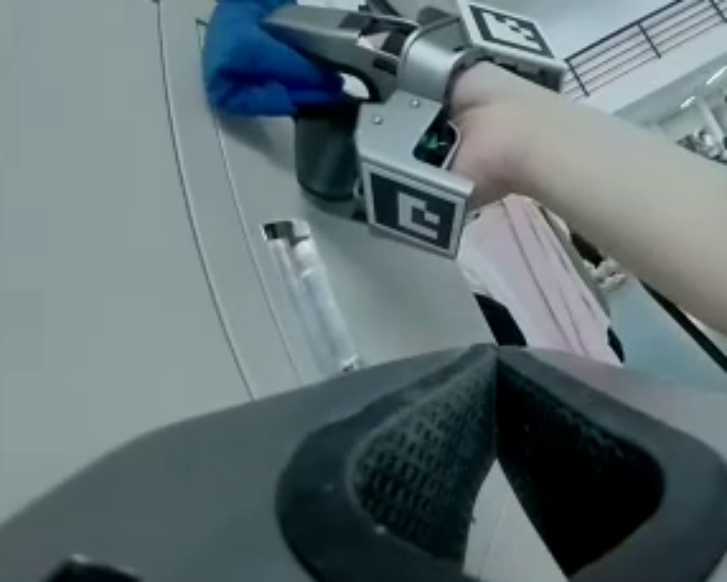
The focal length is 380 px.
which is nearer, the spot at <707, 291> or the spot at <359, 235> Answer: the spot at <707, 291>
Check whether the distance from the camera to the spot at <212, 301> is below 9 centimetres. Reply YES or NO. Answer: NO
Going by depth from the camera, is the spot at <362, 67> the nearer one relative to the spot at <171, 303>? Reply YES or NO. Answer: NO
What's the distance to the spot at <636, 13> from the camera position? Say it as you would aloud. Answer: three hundred sixty-nine centimetres
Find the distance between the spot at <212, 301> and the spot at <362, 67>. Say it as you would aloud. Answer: fifteen centimetres
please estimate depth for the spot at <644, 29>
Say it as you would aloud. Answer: three hundred seventy-one centimetres
